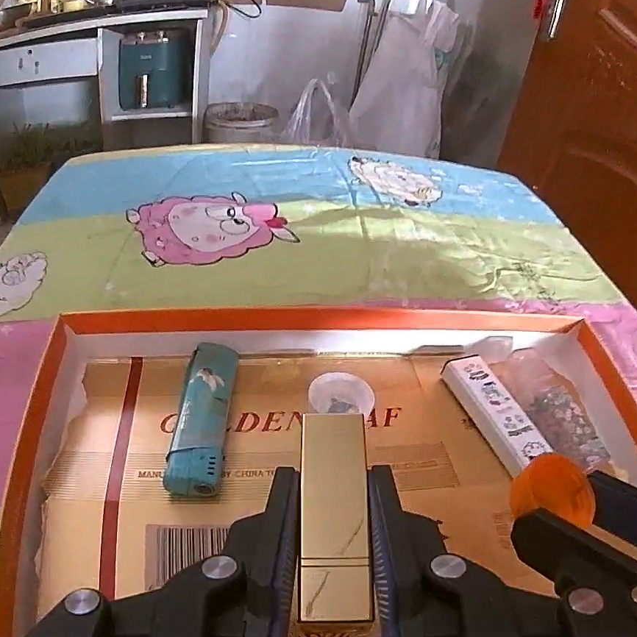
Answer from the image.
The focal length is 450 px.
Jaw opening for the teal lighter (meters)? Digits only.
0.022
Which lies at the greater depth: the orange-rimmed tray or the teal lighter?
orange-rimmed tray
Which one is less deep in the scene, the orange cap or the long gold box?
long gold box
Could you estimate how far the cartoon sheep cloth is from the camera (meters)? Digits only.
0.326
